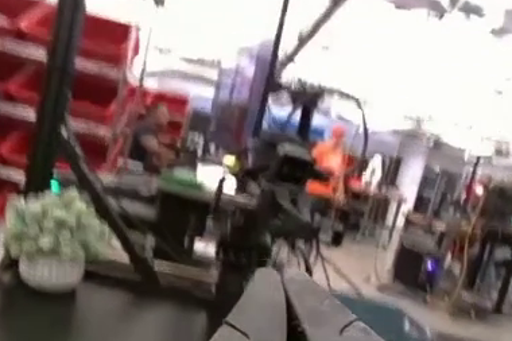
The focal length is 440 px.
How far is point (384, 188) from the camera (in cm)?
538.3
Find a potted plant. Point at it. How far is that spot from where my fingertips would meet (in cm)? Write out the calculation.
Where the fingertips would meet: at (269, 290), depth ~ 10.9 cm
Potted plant: at (55, 232), depth ~ 63.5 cm
Forward = object depth - fingertip depth = 63.5 - 10.9 = 52.6 cm
Right of the fingertips ~ -26.0 cm
Down from the fingertips ~ 0.5 cm
Distance = sqrt(forward**2 + right**2 + down**2) = sqrt(52.6**2 + (-26.0)**2 + 0.5**2) = 58.7 cm
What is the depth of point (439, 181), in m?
5.19
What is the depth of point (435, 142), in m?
5.09
